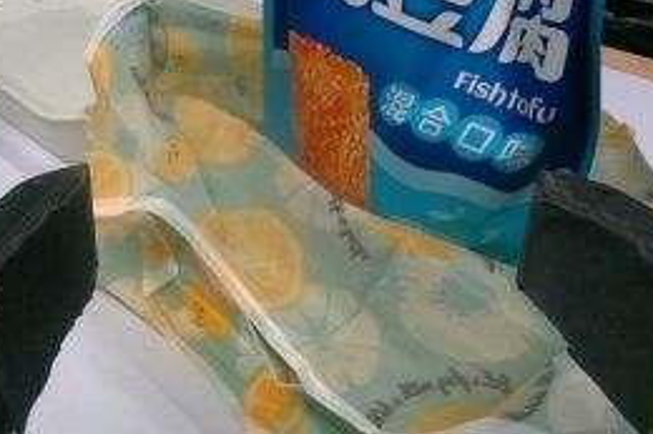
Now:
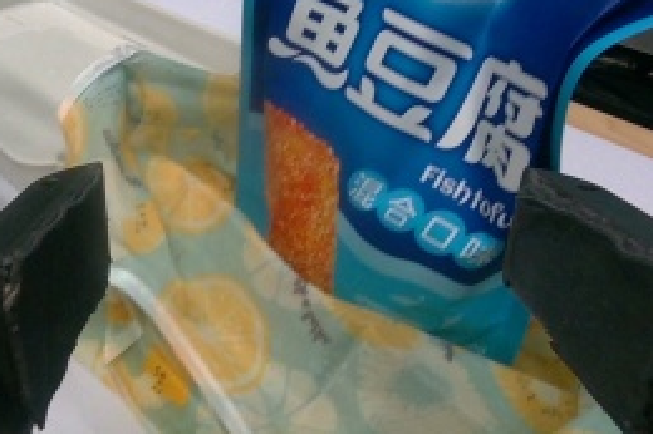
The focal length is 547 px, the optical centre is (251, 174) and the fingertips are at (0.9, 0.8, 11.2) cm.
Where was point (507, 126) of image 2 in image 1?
[542, 15]
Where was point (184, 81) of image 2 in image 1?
[206, 24]
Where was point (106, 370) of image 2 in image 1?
[146, 303]
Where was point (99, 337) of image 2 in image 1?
[136, 275]
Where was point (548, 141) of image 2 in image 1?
[588, 20]
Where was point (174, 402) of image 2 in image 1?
[214, 334]
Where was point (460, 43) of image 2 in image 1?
out of view
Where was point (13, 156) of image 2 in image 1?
[41, 114]
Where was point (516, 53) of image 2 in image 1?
out of view
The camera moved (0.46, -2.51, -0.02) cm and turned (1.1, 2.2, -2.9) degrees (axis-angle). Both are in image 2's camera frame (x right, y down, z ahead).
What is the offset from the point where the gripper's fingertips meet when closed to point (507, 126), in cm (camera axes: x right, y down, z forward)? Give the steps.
In image 1: (542, 15)
Lens distortion: small
Without the rotation = (542, 15) rotated by (-1.1, -2.2, 2.9) degrees = (521, 43)
Disparity in y = 43 - 126 = -83 px
Pixels from centre = 43 - 174 = -131 px
Depth = (focal length · move down - pixels from centre · move ahead) / disparity = (547 · (-2.51) - (-131) · (-0.02)) / (-83) = (-1372.97 - 2.62) / (-83) = -1375.59 / (-83) = 16.6 cm
Right of the camera = (x - centre x) · depth / focal length = (507 - 251) · 16.6 / 547 = 7.8 cm
Down from the camera = (y - centre y) · depth / focal length = (126 - 174) · 16.6 / 547 = -1.5 cm
From the fingertips = (right, down, depth) - fingertips = (7.8, -1.5, 16.6) - (0.9, 0.8, 11.2) = (6.9, -2.3, 5.4) cm
Between the fingers? no
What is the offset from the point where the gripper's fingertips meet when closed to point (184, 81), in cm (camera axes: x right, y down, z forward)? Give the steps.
In image 1: (206, 24)
Lens distortion: small
Without the rotation = (206, 24) rotated by (-1.1, -2.2, 2.9) degrees = (192, 32)
Disparity in y = 32 - 81 = -49 px
Pixels from centre = 32 - 174 = -142 px
Depth = (focal length · move down - pixels from centre · move ahead) / disparity = (547 · (-2.51) - (-142) · (-0.02)) / (-49) = (-1372.97 - 2.84) / (-49) = -1375.81 / (-49) = 28.1 cm
Right of the camera = (x - centre x) · depth / focal length = (184 - 251) · 28.1 / 547 = -3.4 cm
Down from the camera = (y - centre y) · depth / focal length = (81 - 174) · 28.1 / 547 = -4.8 cm
From the fingertips = (right, down, depth) - fingertips = (-3.4, -4.8, 28.1) - (0.9, 0.8, 11.2) = (-4.3, -5.6, 16.9) cm
Between the fingers? no
